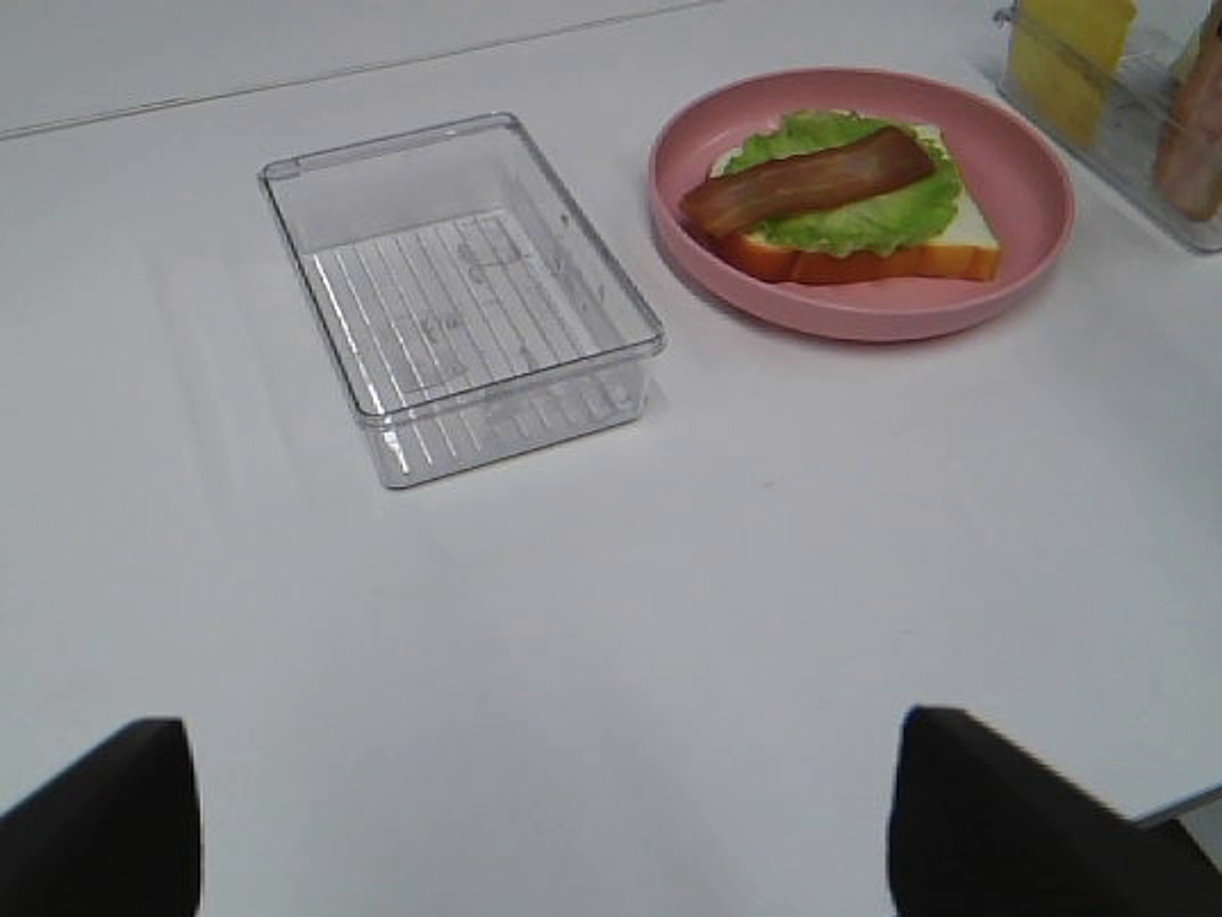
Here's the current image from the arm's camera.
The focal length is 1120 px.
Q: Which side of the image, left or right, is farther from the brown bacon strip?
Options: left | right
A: left
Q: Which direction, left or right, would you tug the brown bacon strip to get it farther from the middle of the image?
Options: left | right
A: right
